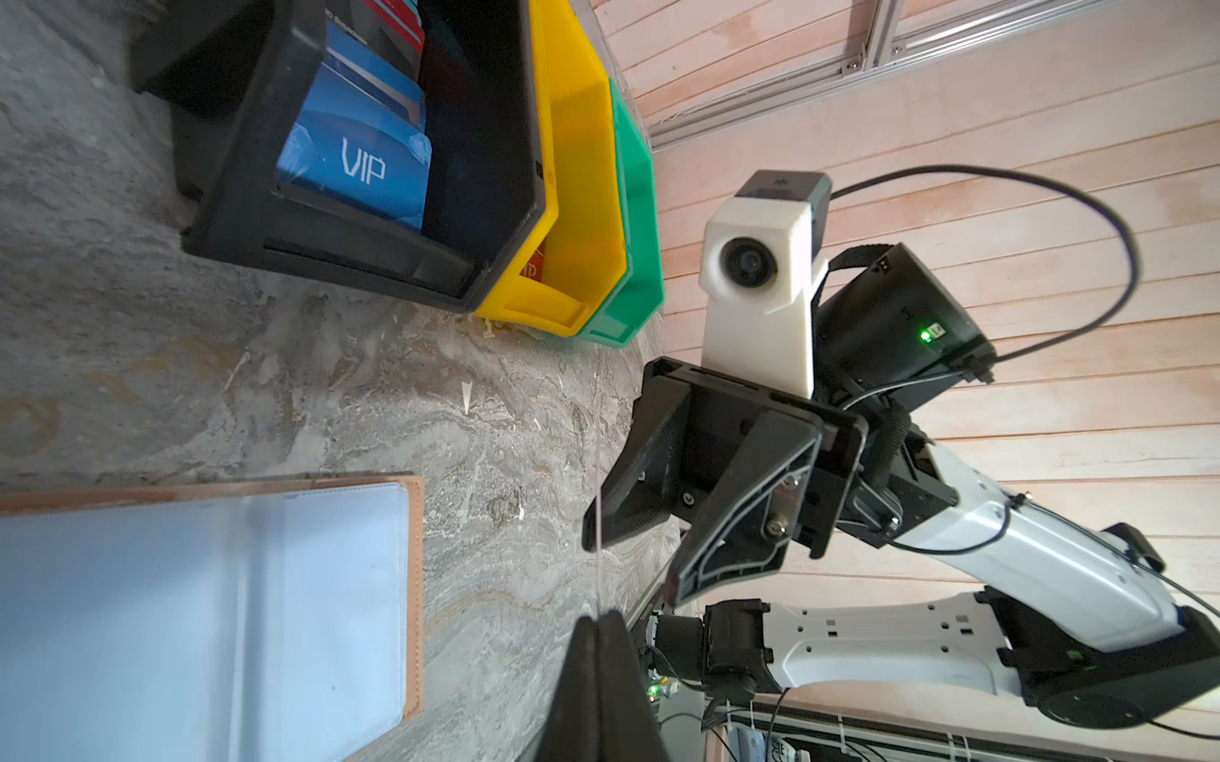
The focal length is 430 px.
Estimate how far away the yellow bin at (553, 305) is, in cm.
27.4
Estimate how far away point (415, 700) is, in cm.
20.5
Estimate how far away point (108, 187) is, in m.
0.127
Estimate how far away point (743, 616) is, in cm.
46.4
